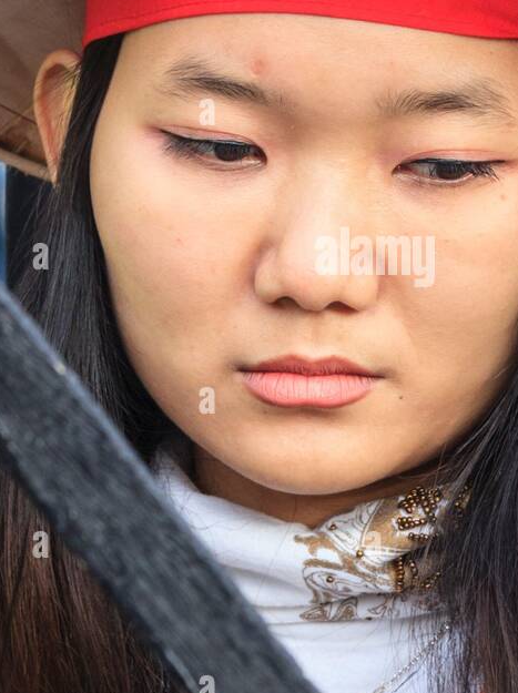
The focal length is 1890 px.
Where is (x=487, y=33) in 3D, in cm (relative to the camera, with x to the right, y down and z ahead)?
(17, -23, 136)

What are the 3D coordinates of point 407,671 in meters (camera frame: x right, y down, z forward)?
(0.12, 0.26, 1.51)

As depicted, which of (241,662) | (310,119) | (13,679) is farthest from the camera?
(13,679)

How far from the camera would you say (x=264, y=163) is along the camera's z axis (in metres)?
1.34

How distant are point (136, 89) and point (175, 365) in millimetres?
210

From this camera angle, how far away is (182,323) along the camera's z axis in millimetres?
1386

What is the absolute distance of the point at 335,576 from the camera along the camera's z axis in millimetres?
1467

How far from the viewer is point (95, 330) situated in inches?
62.7

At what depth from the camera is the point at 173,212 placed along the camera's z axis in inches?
53.7

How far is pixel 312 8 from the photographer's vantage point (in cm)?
133

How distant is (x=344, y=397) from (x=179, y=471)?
269 millimetres

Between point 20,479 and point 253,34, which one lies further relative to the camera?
point 253,34

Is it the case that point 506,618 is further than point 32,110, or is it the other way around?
point 32,110

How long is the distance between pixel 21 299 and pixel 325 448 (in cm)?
47

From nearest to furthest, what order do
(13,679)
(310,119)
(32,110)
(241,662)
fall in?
(241,662)
(310,119)
(13,679)
(32,110)

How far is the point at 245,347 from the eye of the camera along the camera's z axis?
1356 millimetres

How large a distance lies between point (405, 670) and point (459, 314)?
33 centimetres

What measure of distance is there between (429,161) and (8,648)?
557 mm

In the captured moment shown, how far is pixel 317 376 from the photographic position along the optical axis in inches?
53.2

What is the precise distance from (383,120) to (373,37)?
6 cm

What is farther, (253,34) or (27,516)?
(27,516)

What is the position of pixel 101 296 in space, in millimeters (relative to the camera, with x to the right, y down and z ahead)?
(-132, -42, 1594)

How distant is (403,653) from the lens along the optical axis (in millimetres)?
1522
